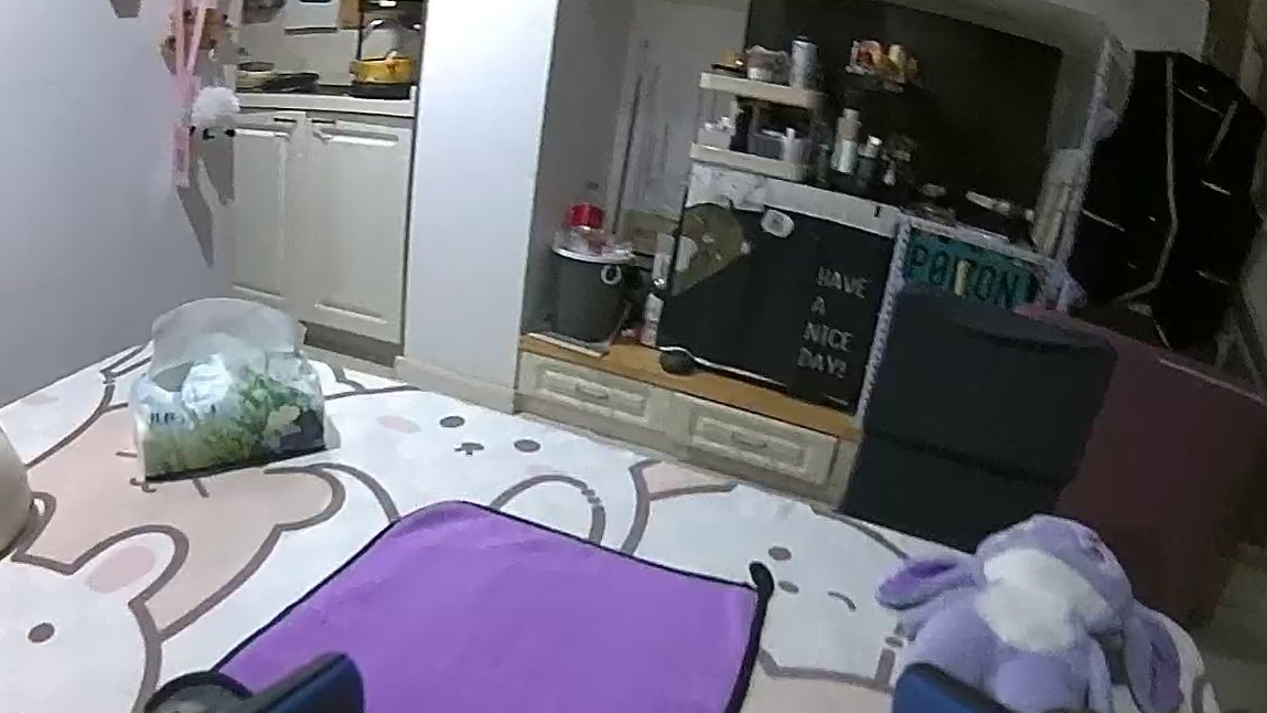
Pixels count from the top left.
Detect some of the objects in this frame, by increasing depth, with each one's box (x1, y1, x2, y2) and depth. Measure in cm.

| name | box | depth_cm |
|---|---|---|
| white pom-pom | [191, 86, 241, 129] | 114.3 |
| black chair | [842, 286, 1116, 550] | 126.2 |
| black bag | [1070, 52, 1267, 349] | 163.6 |
| black letter board | [659, 204, 893, 409] | 226.5 |

